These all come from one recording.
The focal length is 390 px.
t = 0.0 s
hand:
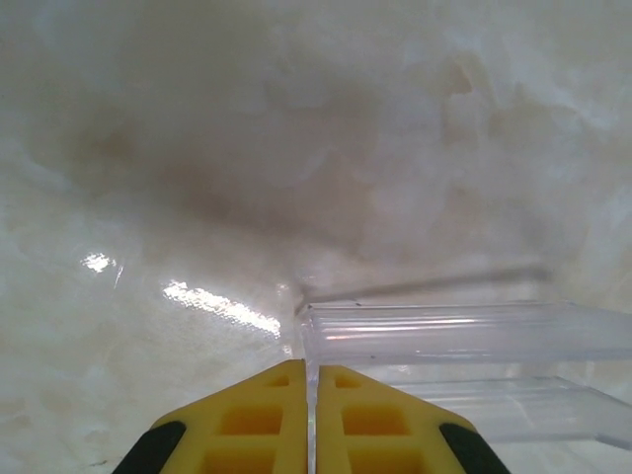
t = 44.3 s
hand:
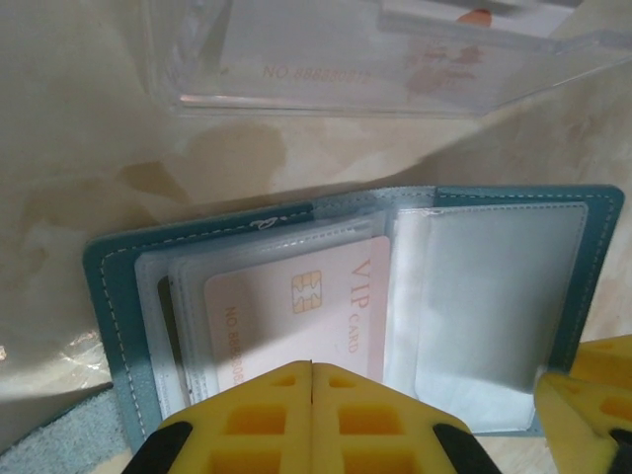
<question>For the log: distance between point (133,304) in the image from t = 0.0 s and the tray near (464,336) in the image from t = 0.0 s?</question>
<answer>12.9 cm</answer>
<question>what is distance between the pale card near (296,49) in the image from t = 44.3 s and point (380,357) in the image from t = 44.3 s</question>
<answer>9.7 cm</answer>
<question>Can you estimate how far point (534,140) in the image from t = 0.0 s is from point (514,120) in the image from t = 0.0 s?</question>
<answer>1.1 cm</answer>
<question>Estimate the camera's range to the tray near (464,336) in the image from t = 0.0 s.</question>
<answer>16.0 cm</answer>
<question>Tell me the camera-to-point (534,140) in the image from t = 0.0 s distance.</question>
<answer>13.8 cm</answer>
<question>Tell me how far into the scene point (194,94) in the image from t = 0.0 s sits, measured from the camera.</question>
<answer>11.7 cm</answer>
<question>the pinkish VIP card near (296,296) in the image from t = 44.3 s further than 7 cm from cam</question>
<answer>yes</answer>
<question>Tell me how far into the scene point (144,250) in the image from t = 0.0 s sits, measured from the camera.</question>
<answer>12.8 cm</answer>
